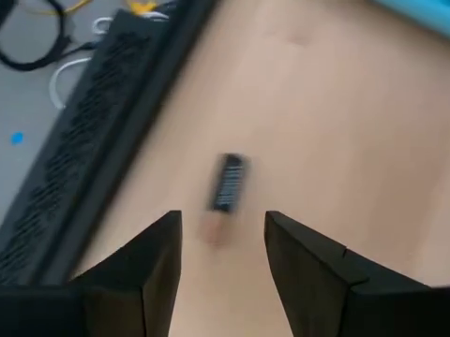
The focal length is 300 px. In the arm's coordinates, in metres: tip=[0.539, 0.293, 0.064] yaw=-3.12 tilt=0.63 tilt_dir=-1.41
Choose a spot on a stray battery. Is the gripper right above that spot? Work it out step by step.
Stray battery: at (228, 183)
Where the gripper would land: (231, 233)
Offset right in the picture ≈ -0.001 m
Offset up in the picture ≈ 0.023 m
Picture right, in the arm's axes = (cos(yaw), sin(yaw)) = (cos(-3.12), sin(-3.12)) = (-1.000, -0.022)
Picture up, in the arm's axes = (-sin(yaw), cos(yaw)) = (0.022, -1.000)
Move = offset right × picture right + offset up × picture up = -0.001 × (-1.000, -0.022) + 0.023 × (0.022, -1.000) = (0.002, -0.023) m
Target = tip + move = (0.539, 0.293) + (0.002, -0.023) = (0.541, 0.270) m
Distance to move = √(0.002² + (-0.023)²) = 0.023 m
Lined up (within 0.02 m)? 0.023 ≥ 0.02, so no
